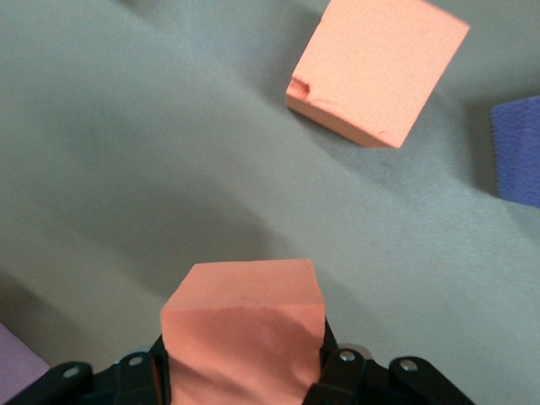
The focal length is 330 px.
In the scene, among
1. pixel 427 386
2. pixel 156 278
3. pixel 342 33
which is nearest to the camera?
pixel 427 386

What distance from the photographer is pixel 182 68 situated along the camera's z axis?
0.206 m

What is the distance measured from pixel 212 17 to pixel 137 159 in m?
0.101

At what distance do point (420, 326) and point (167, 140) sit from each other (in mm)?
213

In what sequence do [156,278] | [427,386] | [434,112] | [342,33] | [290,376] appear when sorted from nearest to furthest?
1. [427,386]
2. [290,376]
3. [342,33]
4. [434,112]
5. [156,278]

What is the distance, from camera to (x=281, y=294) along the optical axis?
12.2cm

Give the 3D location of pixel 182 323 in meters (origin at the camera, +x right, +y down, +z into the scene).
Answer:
(-0.031, 0.042, 0.114)

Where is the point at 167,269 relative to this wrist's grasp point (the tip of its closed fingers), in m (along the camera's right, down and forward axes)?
(-0.062, -0.014, 0.064)

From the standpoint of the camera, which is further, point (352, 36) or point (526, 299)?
point (526, 299)

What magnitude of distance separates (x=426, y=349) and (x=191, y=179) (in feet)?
0.658

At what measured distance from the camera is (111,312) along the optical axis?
23.5 centimetres

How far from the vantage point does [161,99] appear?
21.0cm

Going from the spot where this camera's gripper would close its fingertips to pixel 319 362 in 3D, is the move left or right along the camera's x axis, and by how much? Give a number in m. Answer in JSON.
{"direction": "right", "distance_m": 0.028}

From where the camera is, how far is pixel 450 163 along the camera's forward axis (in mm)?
206

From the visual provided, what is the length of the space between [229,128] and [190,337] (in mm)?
135

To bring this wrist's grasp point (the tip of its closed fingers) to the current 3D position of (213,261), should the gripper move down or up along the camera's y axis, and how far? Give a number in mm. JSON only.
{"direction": "up", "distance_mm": 20}

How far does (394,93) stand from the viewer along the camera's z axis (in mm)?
144

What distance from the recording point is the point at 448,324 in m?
0.223

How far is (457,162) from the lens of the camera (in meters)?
0.206

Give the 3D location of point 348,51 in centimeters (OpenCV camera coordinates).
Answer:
(3.3, -6.6, 14.2)

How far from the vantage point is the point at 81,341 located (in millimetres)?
240

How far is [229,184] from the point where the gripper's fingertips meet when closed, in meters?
0.091

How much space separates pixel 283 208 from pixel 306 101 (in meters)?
0.082

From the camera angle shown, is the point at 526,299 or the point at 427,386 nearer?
the point at 427,386

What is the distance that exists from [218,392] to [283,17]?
20.1cm

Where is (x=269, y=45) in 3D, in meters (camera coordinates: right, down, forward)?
(-0.001, -0.098, 0.201)

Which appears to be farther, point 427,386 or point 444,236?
point 444,236
